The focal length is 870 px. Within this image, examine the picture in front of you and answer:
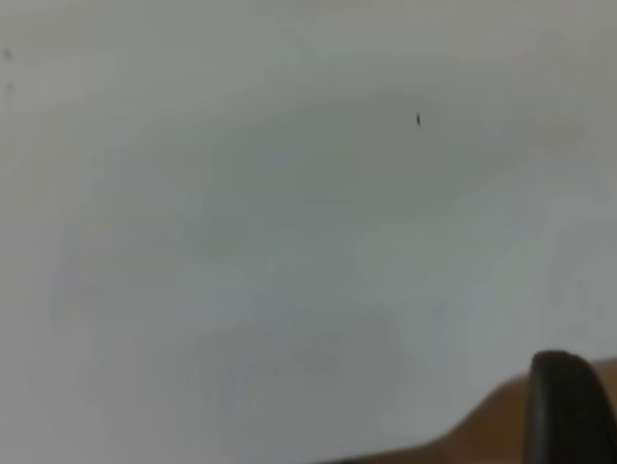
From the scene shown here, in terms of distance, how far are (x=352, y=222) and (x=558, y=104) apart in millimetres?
122

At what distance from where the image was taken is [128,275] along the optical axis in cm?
42.7

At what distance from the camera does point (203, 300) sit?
1.381 ft

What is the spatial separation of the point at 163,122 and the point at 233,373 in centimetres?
13.4

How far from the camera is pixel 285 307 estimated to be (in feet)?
1.37

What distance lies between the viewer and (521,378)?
1.306 feet

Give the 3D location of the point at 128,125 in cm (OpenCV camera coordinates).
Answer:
(-9.1, -5.4, 45.0)

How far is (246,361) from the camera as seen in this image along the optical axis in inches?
16.19

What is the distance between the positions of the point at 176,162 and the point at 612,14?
0.24m

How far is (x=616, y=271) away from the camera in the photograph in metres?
0.41

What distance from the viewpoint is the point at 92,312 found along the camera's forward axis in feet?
1.39

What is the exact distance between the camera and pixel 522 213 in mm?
420

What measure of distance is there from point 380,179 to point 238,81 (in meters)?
0.09

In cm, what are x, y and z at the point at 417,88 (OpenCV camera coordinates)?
(5.6, -7.4, 44.4)

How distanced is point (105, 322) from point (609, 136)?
0.26 meters

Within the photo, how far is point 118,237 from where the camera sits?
433 mm

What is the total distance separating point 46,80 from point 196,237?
11.8cm

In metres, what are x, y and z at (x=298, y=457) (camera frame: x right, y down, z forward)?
(-0.004, 0.102, 0.396)
